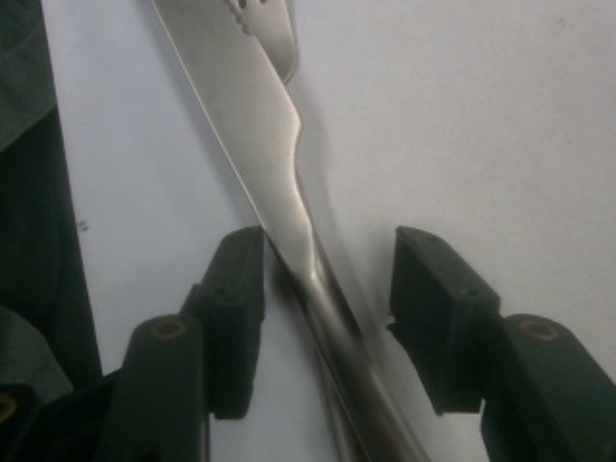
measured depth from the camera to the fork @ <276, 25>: 0.105 metres
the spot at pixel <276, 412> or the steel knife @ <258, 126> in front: the steel knife @ <258, 126>
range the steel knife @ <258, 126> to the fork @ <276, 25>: 0.034 metres
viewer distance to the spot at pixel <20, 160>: 0.176 metres
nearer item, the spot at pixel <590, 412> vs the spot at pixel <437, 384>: the spot at pixel <590, 412>
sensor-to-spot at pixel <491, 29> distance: 0.118 metres
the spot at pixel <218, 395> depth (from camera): 0.069 metres
